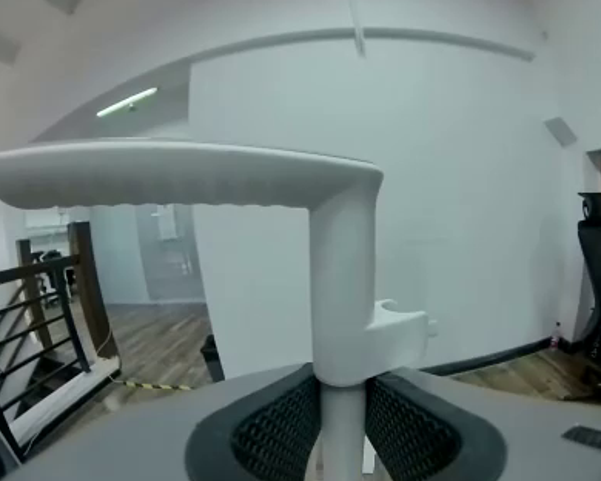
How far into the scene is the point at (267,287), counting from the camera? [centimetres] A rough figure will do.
127 centimetres
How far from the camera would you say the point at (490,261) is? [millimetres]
1050 millimetres
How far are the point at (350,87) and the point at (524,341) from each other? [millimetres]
1949 millimetres
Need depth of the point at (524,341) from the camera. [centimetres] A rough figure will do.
104 centimetres
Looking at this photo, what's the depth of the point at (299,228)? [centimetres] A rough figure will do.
122 centimetres
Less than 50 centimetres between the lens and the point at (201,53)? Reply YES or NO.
NO
